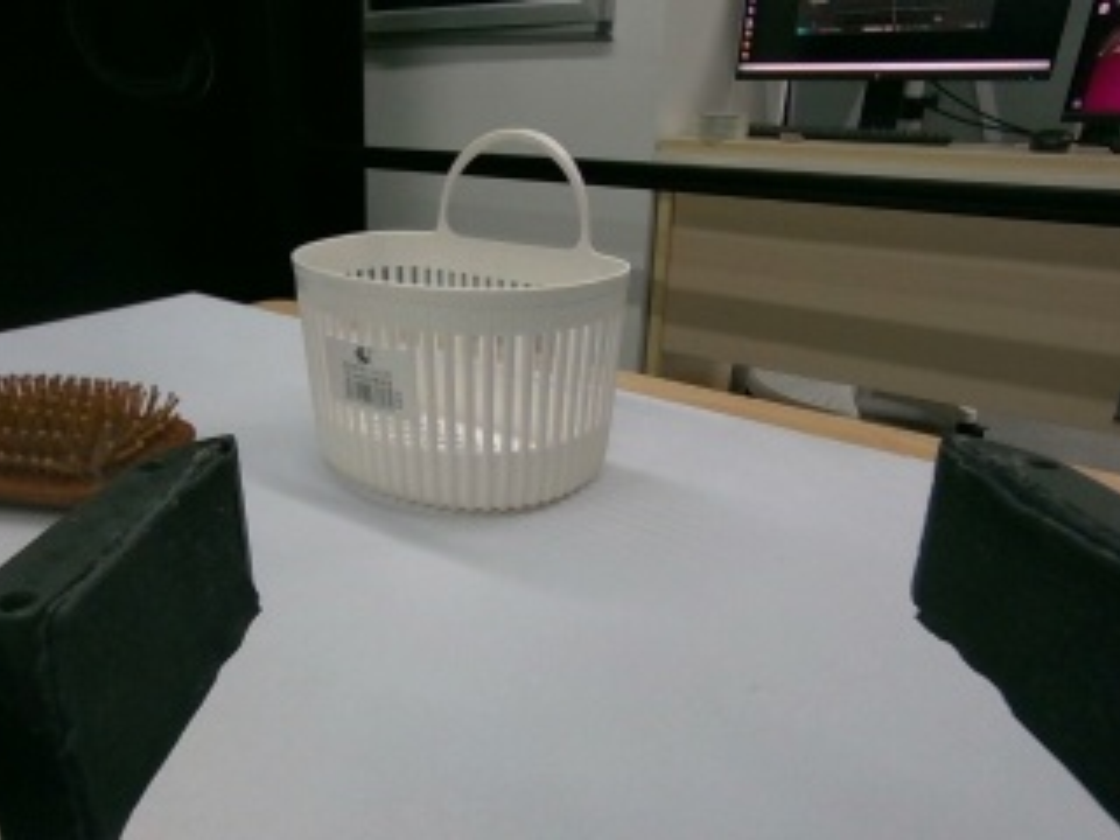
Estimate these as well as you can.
**Give me the width of the basket located at (456, 390), please. Measure in cm. Round it. Answer in JSON.**
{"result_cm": 14}

**If I drew a straight line from the hairbrush located at (22, 428) to the basket located at (456, 390), how long would it be (cm)? Round it. Answer in JSON.**
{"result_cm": 20}

